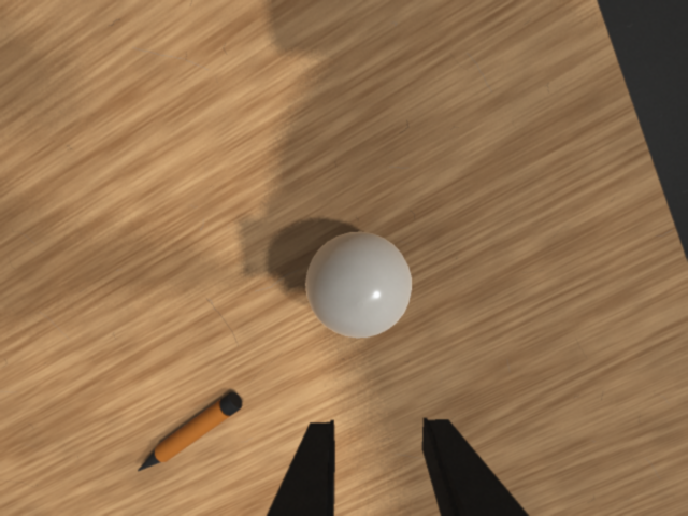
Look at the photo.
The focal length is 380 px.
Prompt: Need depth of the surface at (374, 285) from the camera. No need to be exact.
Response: 18 centimeters.

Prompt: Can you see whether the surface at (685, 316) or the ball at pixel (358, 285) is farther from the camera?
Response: The surface at (685, 316).

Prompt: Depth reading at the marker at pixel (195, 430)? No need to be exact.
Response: 25 centimeters.

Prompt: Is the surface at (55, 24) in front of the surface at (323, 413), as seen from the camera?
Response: Yes.

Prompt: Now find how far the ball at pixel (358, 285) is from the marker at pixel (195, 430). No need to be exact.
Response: 16 centimeters.

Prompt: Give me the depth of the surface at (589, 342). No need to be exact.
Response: 24 centimeters.

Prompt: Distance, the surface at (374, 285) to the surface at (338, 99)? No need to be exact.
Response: 11 centimeters.

